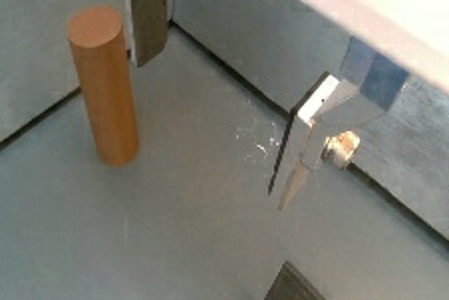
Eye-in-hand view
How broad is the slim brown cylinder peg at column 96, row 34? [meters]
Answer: The slim brown cylinder peg at column 96, row 34: about 0.036 meters.
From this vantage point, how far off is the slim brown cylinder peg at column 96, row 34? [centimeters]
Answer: It's about 22.0 centimeters away.
